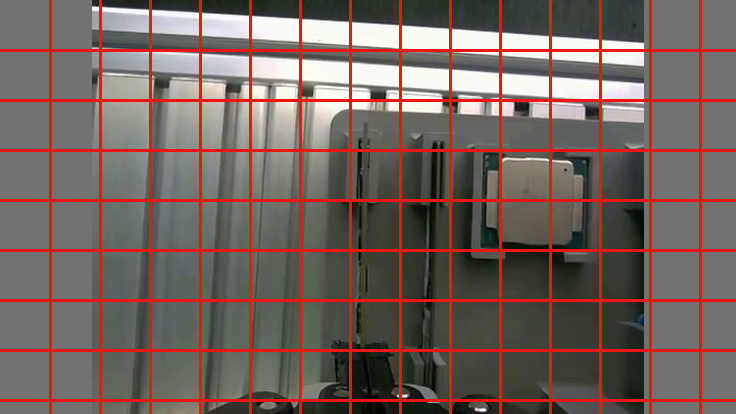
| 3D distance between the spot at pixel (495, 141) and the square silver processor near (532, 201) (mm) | 38 |
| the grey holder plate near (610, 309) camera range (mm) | 246 |
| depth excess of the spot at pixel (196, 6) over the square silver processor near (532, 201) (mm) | 816 |
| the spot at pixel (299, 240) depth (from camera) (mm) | 239 |
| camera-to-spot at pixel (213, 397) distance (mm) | 236 |
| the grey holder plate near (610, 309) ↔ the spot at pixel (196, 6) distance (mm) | 1115 |
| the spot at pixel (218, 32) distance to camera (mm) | 236 |
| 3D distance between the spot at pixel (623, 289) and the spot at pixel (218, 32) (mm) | 260 |
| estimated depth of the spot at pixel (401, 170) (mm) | 238 |
